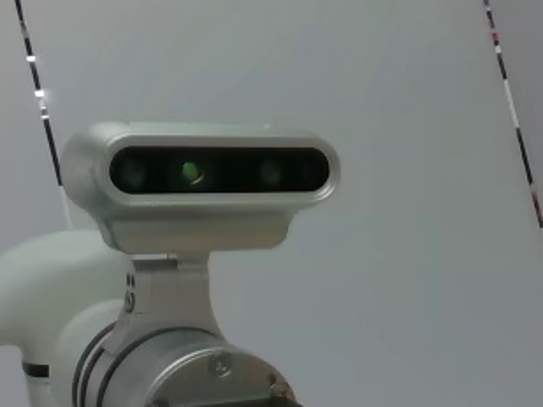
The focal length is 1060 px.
Checking: how far is point <292, 385> from my camera right now? 90.2 centimetres
What's the as-the-crow-flies distance from point <9, 244> to point <471, 232>? 39.6 centimetres
Tell me the distance between the camera and point <461, 271>. 94.0 centimetres
Looking at this photo, what's the depth of point <382, 104>? 93.2 centimetres
How far does point <236, 264> lie from the point of view of this shot? 89.8 centimetres
Based on this photo, what's the distance between point <470, 358> and point <292, 385>? 16.2 centimetres
Point <9, 244> — depth? 85.3 centimetres
Find the distance between point <471, 232> and the camera. 94.4 centimetres
